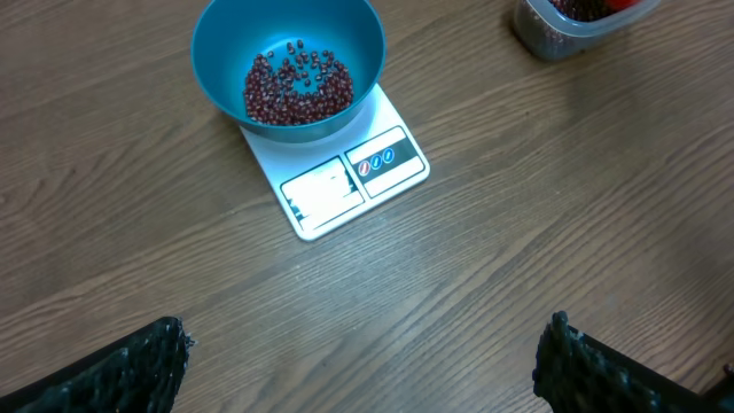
Along the gripper's own axes, the bowl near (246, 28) is offset from the fingertips by 12cm left, 7cm up and 34cm forward.
The straight-line distance between the gripper tips and the white scale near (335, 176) is 29cm.
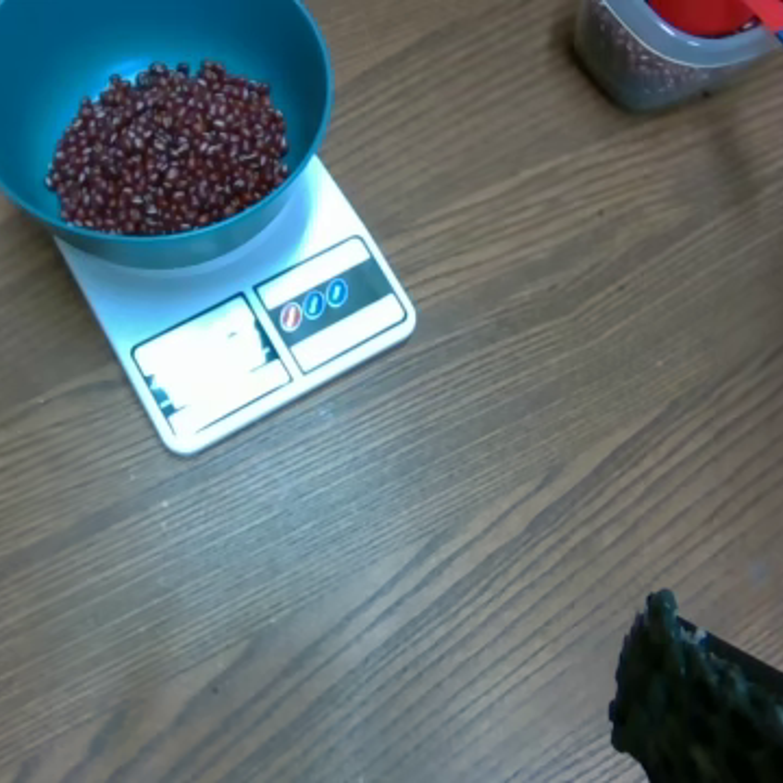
Along the gripper's own axes, the blue bowl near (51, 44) is offset from the fingertips by 13cm left, 7cm up and 33cm forward.
The straight-line distance between the gripper tips and the container near (651, 64) is 43cm.
